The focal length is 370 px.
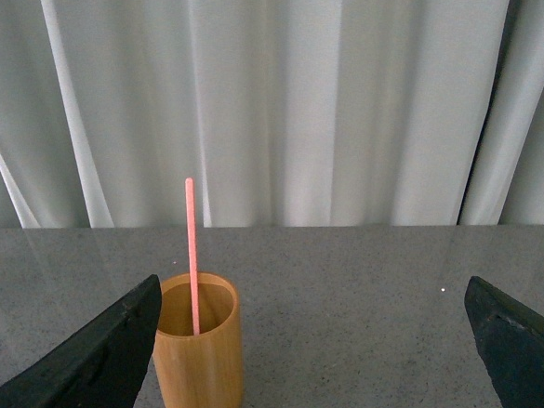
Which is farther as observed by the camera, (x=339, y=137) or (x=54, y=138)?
(x=54, y=138)

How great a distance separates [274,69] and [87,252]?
41.0 cm

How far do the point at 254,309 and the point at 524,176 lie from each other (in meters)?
0.505

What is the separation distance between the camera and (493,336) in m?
0.088

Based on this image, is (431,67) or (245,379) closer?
(245,379)

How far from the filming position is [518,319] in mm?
80

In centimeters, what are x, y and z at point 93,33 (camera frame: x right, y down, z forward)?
(-23.6, -22.6, 48.8)

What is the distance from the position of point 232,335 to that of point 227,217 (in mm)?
350

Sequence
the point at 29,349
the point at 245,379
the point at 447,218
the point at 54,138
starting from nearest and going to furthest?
the point at 245,379
the point at 29,349
the point at 54,138
the point at 447,218

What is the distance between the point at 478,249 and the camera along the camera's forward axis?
0.588 meters

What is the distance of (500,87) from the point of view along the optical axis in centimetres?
54.2

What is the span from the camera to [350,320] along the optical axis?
1.521 ft

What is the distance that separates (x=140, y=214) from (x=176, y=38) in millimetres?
299

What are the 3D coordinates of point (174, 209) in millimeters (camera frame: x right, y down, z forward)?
(-177, 10, 673)

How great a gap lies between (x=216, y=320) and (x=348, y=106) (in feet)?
1.151

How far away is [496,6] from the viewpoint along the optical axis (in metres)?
0.469

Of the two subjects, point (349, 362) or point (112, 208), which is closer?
point (349, 362)

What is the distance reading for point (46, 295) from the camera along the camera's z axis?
512 mm

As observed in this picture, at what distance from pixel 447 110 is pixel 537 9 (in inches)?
6.30

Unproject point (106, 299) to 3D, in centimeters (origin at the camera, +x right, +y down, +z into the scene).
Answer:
(-22.5, 13.0, 50.2)

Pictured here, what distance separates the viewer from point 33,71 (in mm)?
547

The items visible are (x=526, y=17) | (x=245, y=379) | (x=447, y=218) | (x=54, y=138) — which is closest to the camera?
(x=245, y=379)

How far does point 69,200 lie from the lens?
647mm
